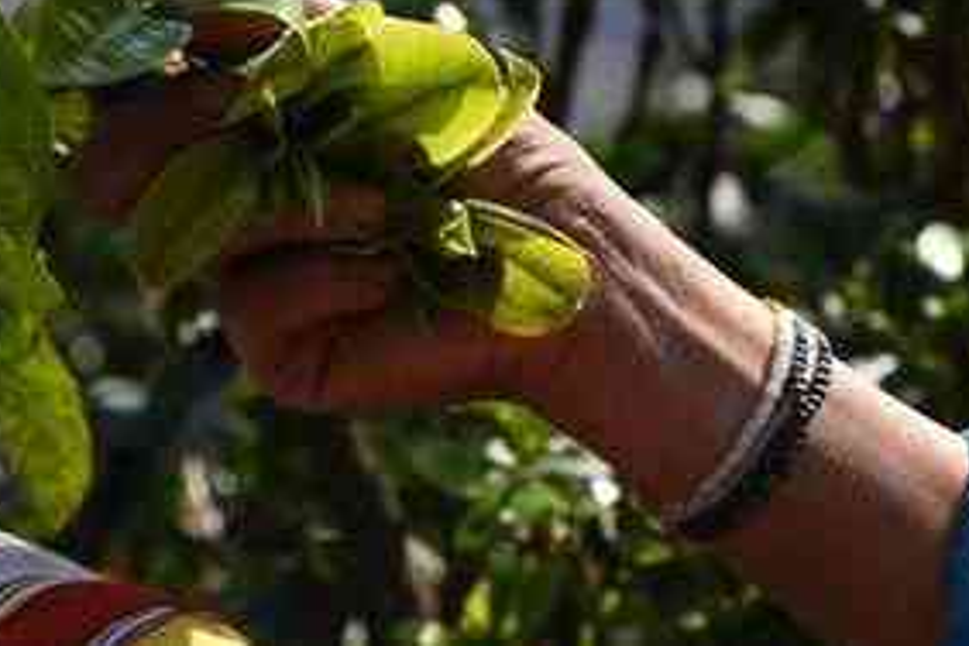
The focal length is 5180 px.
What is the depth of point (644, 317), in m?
1.361
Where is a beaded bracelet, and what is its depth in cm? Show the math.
Position in the image: (778, 438)
Edge pixels: (702, 541), (829, 341)
Apparent size = √((829 − 702)² + (541 − 341)²) = 237 px
Physical size ≈ 6.3 cm
Distance from the camera = focal length × physical size ÷ apparent size = 5180 × 6.3 ÷ 237 = 137.7 cm
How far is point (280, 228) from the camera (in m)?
1.285
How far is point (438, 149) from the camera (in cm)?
125.2
